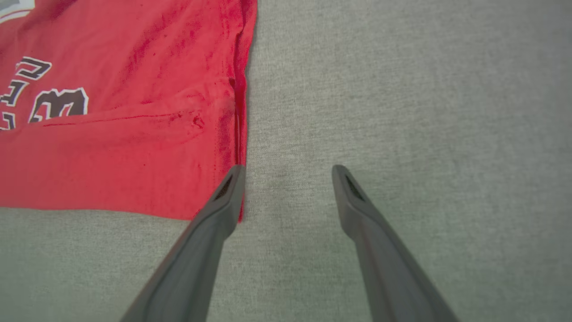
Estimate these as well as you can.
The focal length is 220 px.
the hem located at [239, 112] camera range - 15.1cm
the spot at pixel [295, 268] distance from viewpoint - 13.3cm
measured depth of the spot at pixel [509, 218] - 11.5cm
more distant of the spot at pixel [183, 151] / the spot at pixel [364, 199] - the spot at pixel [183, 151]
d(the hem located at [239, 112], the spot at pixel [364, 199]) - 10.3cm
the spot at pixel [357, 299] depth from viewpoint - 12.4cm
